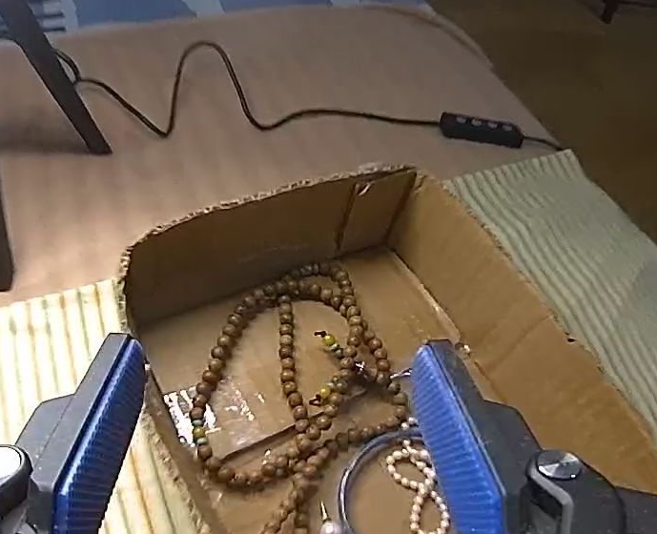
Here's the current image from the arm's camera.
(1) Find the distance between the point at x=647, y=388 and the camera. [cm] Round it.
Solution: Roughly 33 centimetres.
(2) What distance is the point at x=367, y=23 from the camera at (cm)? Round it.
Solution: Roughly 53 centimetres.
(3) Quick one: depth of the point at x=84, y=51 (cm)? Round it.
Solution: Roughly 42 centimetres.
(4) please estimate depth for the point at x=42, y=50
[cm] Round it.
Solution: Roughly 28 centimetres.
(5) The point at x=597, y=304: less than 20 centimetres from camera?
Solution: No.
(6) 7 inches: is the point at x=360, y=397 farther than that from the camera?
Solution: Yes.
